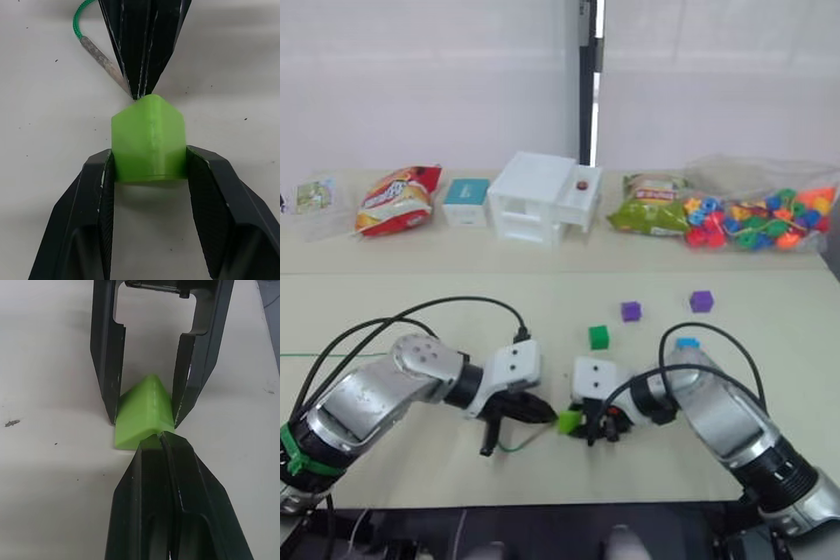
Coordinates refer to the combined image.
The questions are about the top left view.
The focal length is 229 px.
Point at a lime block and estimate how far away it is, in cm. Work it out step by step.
Pixel: (148, 140)
Endpoints: (144, 95), (151, 181)
Apparent size = sqrt((151 - 144)^2 + (181 - 95)^2) = 86 px
Real size ≈ 3.0 cm
Distance from the camera = focal length * real size / apparent size = 229 * 3.0 / 86 = 8.0 cm
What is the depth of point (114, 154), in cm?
9.4
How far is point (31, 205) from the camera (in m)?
0.099
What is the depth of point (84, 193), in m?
0.066
